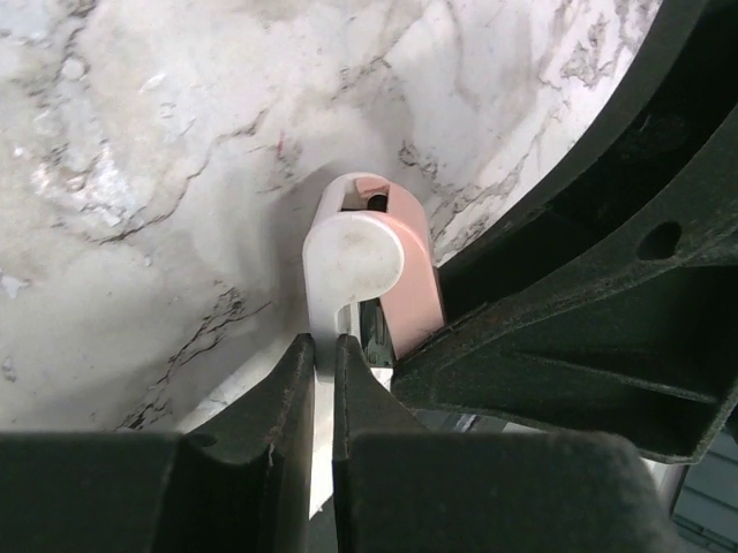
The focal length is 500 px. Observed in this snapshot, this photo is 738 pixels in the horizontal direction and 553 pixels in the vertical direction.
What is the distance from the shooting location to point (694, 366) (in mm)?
124

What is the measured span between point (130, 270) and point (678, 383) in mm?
133

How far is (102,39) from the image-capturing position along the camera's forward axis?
3.83 inches

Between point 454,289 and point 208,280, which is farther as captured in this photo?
point 454,289

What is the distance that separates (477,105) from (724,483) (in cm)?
284.5

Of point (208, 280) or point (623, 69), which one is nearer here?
point (208, 280)

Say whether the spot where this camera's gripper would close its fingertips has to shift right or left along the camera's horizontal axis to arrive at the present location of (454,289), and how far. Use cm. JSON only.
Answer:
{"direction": "right", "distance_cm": 3.9}

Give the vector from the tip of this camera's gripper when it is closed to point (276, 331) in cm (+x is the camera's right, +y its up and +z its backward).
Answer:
(-1.7, 0.3, -1.1)

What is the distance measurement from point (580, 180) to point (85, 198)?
0.12 meters

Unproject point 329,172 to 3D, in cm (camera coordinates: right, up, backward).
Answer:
(-1.3, 3.3, -15.8)

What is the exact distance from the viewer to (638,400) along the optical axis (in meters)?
0.14

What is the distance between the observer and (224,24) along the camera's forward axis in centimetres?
11.7

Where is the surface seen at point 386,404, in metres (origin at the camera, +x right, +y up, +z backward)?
(0.003, -0.024, -0.091)

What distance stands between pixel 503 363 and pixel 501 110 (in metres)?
0.15

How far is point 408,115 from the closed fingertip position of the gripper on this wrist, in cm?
9.1

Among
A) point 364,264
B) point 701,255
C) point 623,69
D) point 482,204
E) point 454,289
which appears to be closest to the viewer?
point 701,255

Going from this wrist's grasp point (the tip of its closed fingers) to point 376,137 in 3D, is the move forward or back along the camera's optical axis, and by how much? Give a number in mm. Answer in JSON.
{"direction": "forward", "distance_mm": 24}

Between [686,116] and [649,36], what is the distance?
0.077 ft

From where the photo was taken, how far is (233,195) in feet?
0.43

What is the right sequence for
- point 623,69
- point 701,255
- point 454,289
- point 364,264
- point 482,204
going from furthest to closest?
point 623,69 > point 482,204 > point 454,289 > point 364,264 > point 701,255

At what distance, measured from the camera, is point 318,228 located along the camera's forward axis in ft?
0.40

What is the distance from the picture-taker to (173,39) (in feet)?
0.35

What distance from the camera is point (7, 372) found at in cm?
9.9

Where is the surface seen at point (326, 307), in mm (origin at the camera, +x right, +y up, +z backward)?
(-11, -8, -132)

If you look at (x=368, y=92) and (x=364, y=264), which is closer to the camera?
(x=364, y=264)

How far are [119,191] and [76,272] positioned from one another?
20 millimetres

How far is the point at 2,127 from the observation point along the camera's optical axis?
0.289 ft
